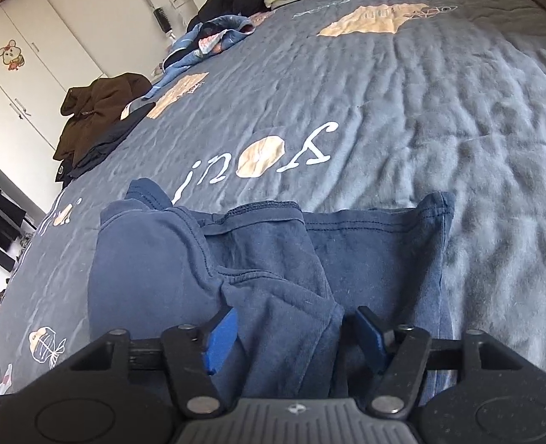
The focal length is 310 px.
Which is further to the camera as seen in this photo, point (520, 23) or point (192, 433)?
point (520, 23)

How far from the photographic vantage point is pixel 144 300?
0.493 ft

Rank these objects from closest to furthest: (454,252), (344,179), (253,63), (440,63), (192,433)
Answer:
(192,433), (454,252), (344,179), (440,63), (253,63)

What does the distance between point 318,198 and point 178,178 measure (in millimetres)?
219

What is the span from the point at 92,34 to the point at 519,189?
272.1 centimetres

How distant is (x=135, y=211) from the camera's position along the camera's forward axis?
7.69 inches

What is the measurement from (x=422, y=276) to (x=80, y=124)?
1452 millimetres

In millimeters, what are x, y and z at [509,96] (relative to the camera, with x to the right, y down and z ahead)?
(204, -115, 202)

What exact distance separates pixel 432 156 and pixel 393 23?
37.3cm

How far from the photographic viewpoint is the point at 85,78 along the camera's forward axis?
78.28 inches

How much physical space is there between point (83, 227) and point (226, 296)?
0.444 metres

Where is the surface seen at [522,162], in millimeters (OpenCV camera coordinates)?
(170, -44, 164)

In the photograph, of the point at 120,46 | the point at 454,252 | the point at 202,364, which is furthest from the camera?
the point at 120,46

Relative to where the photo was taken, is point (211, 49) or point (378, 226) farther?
point (211, 49)

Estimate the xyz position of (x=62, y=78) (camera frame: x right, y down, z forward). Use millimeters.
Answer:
(-1607, -1098, 1801)

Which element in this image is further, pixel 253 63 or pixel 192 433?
pixel 253 63

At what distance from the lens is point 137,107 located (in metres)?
0.951

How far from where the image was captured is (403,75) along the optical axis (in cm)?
30.5

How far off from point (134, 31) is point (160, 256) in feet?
7.574

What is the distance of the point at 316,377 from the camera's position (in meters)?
0.118

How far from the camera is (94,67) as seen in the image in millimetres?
2044

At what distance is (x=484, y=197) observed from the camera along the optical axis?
168 mm

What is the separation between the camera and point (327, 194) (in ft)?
0.804
